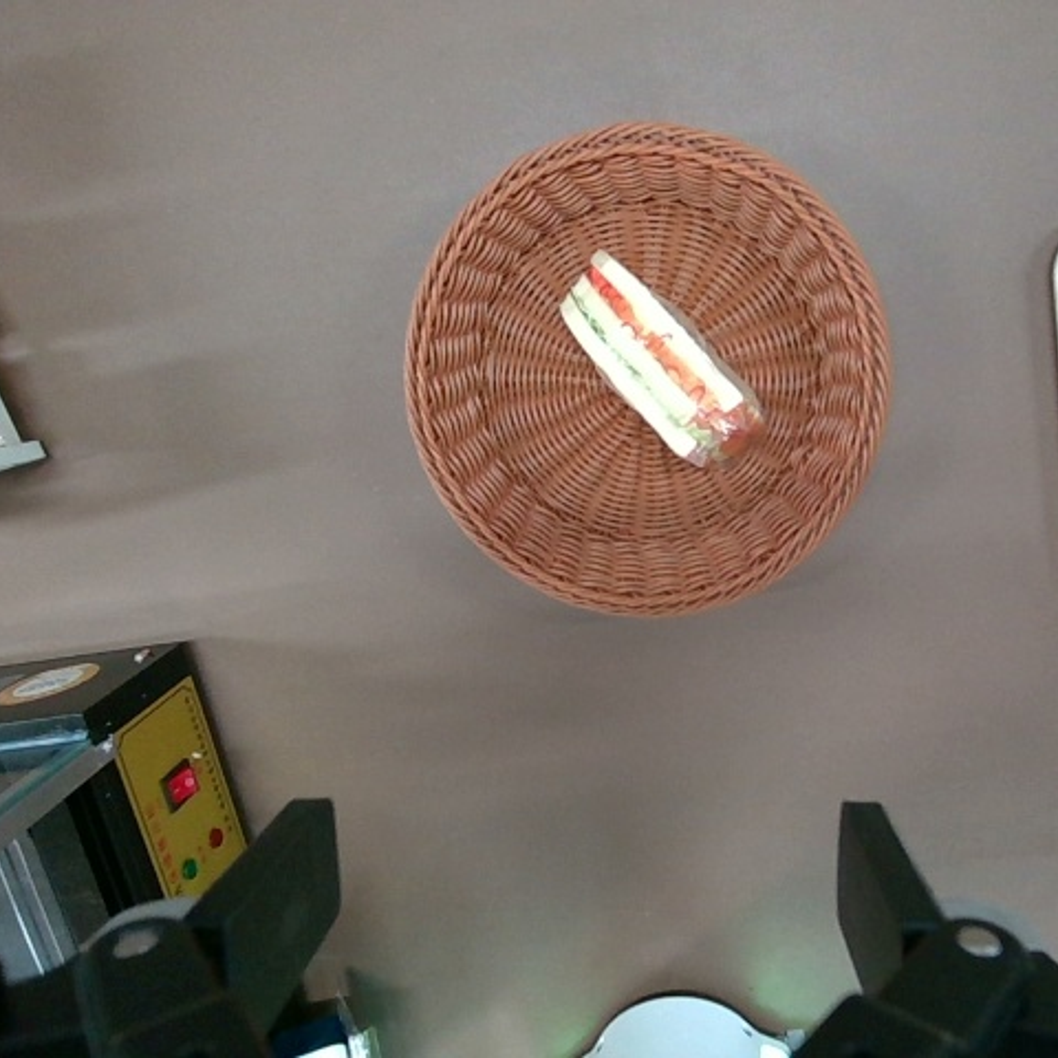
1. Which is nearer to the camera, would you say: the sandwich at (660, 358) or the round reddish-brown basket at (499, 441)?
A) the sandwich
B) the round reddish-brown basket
A)
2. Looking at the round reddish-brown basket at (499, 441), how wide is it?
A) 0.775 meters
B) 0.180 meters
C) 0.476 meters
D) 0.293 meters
D)
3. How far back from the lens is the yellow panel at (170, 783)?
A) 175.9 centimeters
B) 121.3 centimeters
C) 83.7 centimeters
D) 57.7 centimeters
D)
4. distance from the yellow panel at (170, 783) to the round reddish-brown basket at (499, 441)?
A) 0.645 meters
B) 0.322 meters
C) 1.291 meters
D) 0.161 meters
B)
